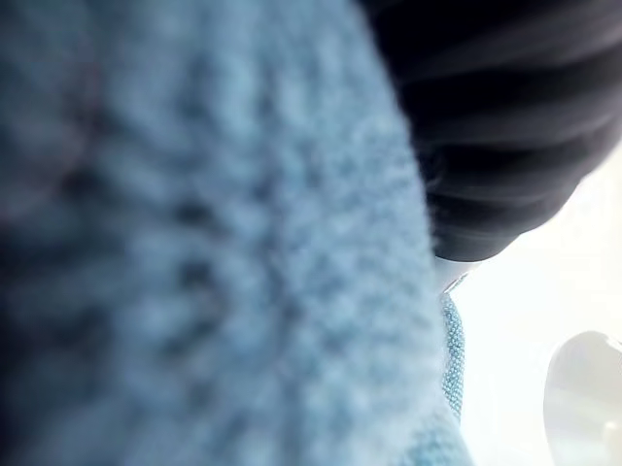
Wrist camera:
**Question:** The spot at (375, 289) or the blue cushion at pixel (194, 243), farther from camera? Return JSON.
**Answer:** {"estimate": "blue cushion at pixel (194, 243)"}

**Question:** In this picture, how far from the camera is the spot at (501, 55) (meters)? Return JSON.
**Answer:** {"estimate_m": 0.046}

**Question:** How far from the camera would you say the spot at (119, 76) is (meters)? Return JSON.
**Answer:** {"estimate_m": 0.051}

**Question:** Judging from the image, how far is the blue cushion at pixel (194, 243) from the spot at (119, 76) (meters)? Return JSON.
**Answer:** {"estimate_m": 0.040}

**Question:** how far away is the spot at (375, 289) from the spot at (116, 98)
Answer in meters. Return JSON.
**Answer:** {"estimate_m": 0.069}

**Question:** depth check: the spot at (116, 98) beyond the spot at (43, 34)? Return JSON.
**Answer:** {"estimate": true}

